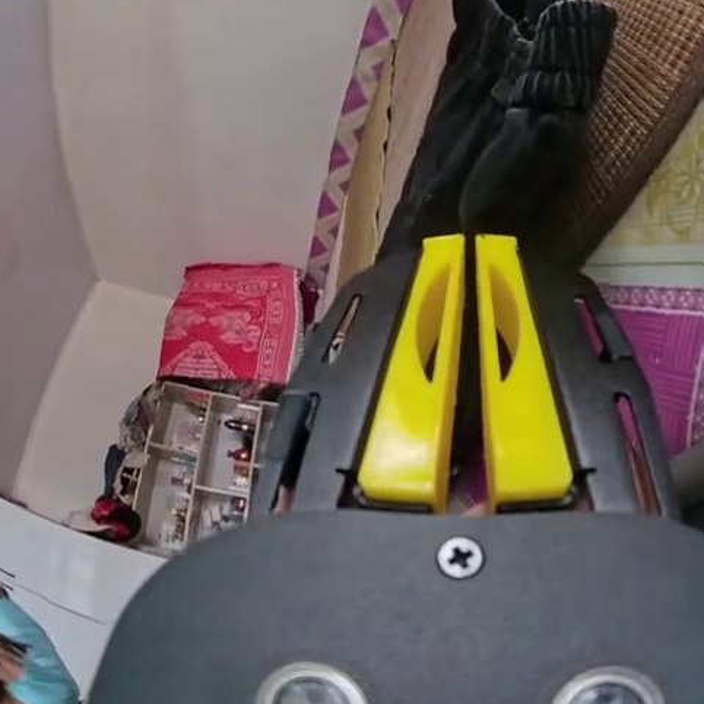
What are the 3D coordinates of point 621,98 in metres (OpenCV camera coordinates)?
(0.300, -0.277, 0.336)

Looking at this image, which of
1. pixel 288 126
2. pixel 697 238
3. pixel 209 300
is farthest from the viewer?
pixel 209 300

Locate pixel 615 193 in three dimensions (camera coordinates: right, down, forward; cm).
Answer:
(28.8, -16.4, 36.6)

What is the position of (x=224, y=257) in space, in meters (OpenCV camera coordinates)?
(-1.640, -1.099, 5.125)

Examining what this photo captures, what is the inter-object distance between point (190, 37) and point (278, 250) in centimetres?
259.1

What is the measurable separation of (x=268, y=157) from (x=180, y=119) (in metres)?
1.00

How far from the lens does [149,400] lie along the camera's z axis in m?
4.74

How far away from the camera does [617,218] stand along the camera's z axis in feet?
1.25

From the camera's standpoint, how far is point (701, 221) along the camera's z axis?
10.70 inches

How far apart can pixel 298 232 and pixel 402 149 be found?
10.873ft

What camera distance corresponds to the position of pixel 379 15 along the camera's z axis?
2.63m

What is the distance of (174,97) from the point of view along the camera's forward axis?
342.7 centimetres

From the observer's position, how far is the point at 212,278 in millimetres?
5154

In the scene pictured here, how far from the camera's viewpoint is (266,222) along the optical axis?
15.145 ft

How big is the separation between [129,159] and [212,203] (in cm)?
109.2

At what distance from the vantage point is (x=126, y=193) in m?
4.41

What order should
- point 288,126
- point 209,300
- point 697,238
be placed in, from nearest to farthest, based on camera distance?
point 697,238
point 288,126
point 209,300

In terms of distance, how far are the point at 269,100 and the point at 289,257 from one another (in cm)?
199.4

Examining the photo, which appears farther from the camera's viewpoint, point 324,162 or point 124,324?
point 124,324

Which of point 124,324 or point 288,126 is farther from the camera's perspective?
point 124,324

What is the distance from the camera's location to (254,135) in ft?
12.22

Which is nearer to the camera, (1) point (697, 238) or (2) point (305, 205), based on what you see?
(1) point (697, 238)

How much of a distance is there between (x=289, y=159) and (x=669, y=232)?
162.89 inches
